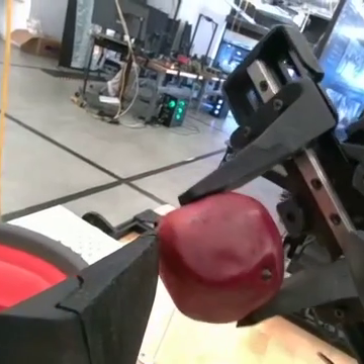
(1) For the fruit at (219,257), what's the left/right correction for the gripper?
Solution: left by 1.1 cm
